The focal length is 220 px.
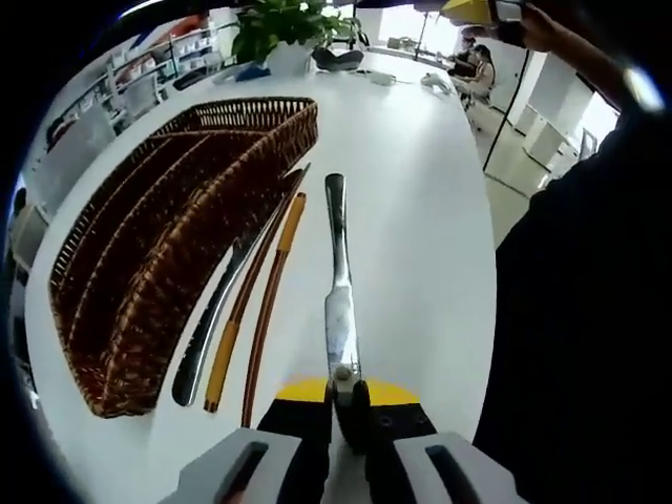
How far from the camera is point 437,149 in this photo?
9.91 inches

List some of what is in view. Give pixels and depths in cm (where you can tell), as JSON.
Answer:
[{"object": "brown wicker basket", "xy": [116, 336]}, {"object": "dark spoon", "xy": [210, 327], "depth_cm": 12.5}, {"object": "silver knife", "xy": [336, 263], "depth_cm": 15.5}, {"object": "potted plant", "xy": [289, 26]}, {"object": "table", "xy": [420, 210], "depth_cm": 18.8}]

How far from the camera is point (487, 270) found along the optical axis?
16.4 centimetres

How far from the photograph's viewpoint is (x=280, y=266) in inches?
5.92

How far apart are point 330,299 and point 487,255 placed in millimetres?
145

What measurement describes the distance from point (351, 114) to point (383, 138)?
0.292 feet

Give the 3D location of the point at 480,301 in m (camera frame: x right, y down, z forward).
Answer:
(0.103, 0.023, 0.149)

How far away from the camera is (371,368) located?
0.404 feet

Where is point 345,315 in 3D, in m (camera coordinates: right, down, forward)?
(-0.001, 0.028, 0.138)

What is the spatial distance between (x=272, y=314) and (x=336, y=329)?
0.04 m

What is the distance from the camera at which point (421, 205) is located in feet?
0.63

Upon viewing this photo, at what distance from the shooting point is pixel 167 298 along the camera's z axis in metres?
0.10

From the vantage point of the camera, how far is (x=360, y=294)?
145 millimetres

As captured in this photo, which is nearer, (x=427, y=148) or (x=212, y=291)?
(x=212, y=291)

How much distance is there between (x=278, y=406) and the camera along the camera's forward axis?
71mm

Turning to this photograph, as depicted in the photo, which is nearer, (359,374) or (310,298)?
(359,374)

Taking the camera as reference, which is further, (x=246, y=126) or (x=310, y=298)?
(x=246, y=126)

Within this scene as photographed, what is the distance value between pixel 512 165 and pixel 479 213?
2.35 meters
